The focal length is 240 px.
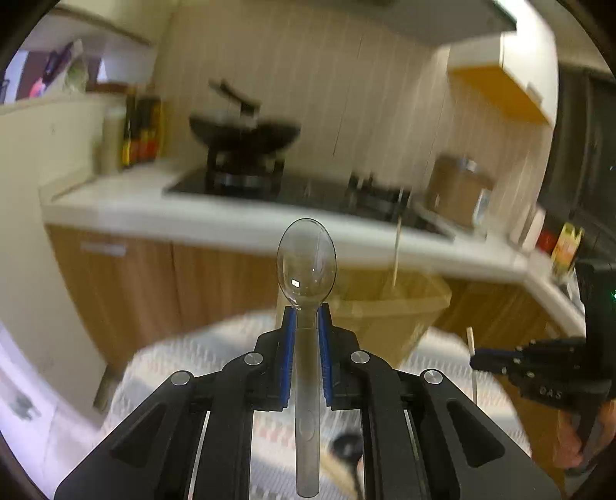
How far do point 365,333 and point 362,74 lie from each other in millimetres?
958

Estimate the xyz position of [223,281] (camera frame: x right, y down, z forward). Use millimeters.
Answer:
(-167, 53, 444)

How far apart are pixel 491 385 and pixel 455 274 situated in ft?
0.967

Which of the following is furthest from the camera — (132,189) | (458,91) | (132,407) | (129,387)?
(458,91)

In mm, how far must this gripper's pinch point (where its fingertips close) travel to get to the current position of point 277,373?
57

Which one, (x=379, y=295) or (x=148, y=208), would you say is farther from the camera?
(x=148, y=208)

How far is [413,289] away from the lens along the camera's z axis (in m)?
0.271

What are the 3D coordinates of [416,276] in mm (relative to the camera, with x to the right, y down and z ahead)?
(134, 27, 270)

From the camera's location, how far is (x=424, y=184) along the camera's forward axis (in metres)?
0.997

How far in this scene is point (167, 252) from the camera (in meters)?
0.394

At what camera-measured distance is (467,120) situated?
83.4 cm

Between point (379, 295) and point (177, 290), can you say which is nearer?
point (379, 295)

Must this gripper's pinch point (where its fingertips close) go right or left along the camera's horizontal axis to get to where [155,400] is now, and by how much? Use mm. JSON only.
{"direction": "left", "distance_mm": 46}

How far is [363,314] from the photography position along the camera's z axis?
0.199m

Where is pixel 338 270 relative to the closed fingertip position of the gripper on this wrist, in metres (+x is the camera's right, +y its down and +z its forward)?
(0.033, -0.018, 0.126)

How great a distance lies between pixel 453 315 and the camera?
619mm

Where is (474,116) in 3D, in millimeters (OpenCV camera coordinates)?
(848, -700, 824)

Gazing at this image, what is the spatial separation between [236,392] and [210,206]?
15.51 inches

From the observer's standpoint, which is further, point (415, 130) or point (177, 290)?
point (415, 130)

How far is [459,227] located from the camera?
72.7 centimetres

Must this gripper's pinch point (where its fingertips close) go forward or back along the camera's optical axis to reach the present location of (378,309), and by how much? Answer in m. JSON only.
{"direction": "forward", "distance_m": 0.069}

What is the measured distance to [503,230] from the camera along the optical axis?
950 millimetres

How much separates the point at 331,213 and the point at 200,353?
36.6cm

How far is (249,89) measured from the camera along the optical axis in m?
0.718

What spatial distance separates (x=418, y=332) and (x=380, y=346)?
0.051m

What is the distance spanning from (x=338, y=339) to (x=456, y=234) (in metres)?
0.710

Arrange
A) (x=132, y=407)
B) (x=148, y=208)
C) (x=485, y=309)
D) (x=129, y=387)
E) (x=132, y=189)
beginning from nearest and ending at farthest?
(x=132, y=407) → (x=129, y=387) → (x=148, y=208) → (x=132, y=189) → (x=485, y=309)
